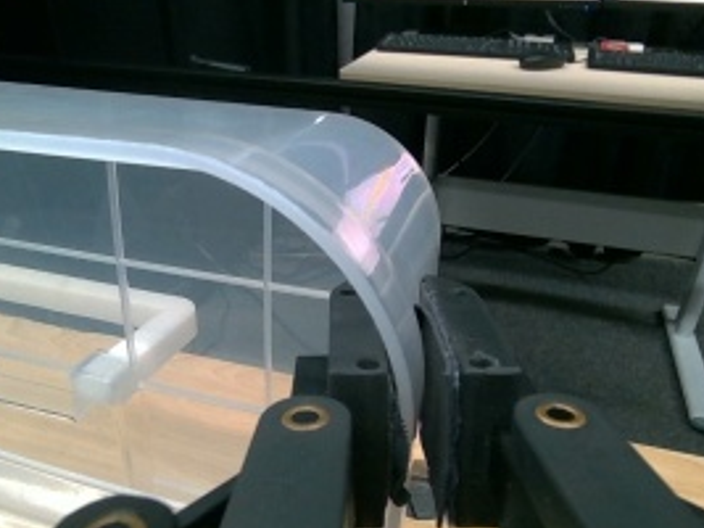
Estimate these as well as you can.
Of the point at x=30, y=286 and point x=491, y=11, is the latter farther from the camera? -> Yes
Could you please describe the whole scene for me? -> A dark two-fingered gripper is holding the edge of a clear, curved plastic piece above a light wood surface. Behind it, a desk with keyboards and a mouse stands over a dark grey carpet.
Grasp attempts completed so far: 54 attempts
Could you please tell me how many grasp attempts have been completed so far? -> 54 attempts
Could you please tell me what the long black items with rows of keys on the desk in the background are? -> Computer keyboards
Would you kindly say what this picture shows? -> The picture shows a robot-style gripper grasping a transparent plastic object in a room with a computer desk.
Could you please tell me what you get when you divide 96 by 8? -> Dividing 96 by 8 gives 12.
